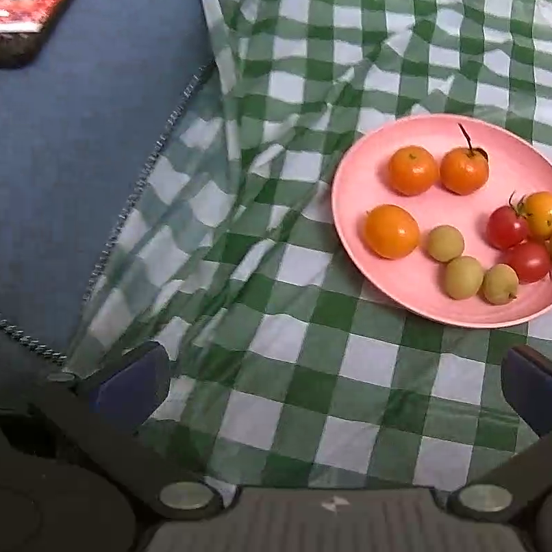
Question: will need to grip the orange-yellow tomato @ (392, 234), how wide is it
Answer: 4 cm

Question: Can you tell me whether the pink plate or the phone is closer to the camera?
1: the phone
2: the pink plate
Answer: 1

